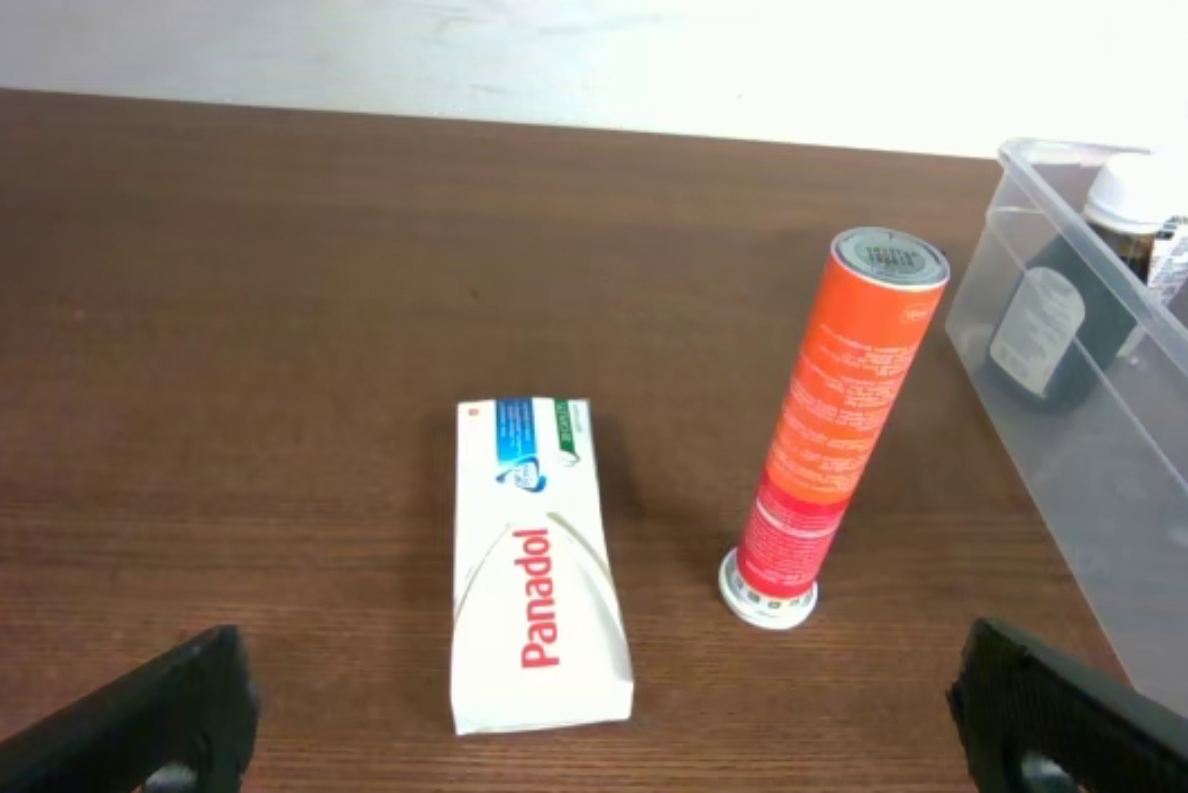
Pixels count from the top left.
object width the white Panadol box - 4.7 centimeters
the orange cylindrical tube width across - 2.6 centimeters
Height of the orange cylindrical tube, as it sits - 13.7 centimeters
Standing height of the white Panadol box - 3.0 centimeters
